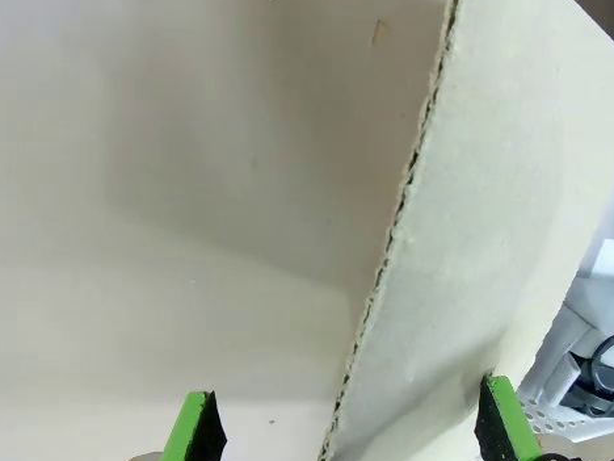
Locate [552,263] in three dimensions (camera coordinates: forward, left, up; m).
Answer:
(0.127, -0.072, -0.009)

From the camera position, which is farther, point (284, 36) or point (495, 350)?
point (284, 36)

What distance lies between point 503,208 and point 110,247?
18.9 cm

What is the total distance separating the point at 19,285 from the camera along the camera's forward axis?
0.723ft

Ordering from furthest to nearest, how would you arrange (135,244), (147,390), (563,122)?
(147,390) > (135,244) > (563,122)

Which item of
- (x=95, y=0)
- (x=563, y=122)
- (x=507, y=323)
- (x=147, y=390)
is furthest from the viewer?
(x=147, y=390)

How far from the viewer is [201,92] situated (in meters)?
0.203

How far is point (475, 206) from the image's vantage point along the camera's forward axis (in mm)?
94

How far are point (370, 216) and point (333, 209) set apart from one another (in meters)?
0.021

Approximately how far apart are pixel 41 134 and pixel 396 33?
0.171 m

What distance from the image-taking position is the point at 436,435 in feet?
0.438

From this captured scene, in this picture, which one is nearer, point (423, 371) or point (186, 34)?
point (423, 371)

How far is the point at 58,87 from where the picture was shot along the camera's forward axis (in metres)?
0.186

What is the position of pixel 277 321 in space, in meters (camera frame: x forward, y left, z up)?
(0.266, 0.017, -0.051)

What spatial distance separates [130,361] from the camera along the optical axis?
0.256m

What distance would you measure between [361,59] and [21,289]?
0.209 meters

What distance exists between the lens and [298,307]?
0.265 m

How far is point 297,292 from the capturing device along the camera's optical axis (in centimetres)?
26.0

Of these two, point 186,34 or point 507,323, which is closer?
point 507,323

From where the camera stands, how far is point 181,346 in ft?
0.849

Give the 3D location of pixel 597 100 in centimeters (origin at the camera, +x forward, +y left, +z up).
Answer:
(10.8, -7.8, 3.6)

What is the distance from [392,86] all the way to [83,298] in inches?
7.55

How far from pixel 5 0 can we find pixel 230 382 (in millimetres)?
242
